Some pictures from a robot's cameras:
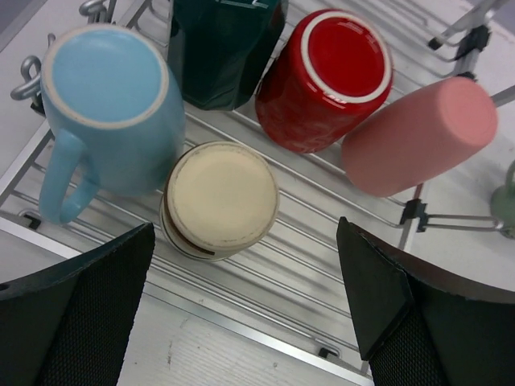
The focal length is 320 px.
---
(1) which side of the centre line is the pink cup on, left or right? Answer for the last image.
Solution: Right
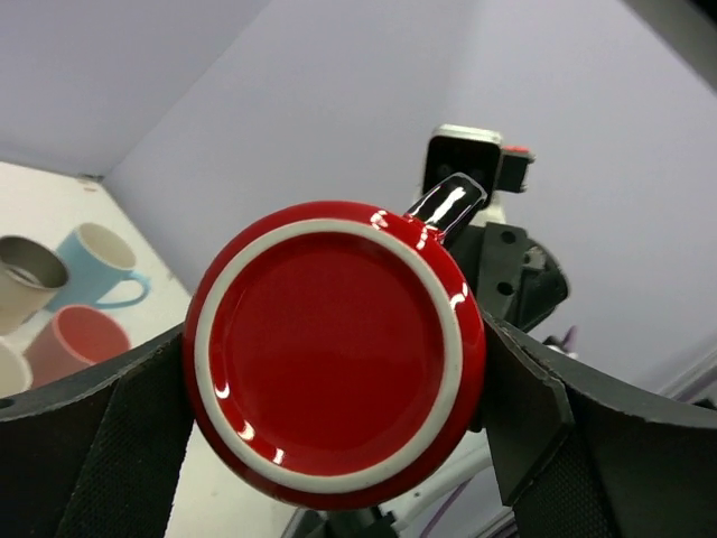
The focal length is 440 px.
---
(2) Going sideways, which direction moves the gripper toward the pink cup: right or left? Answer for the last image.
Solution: Left
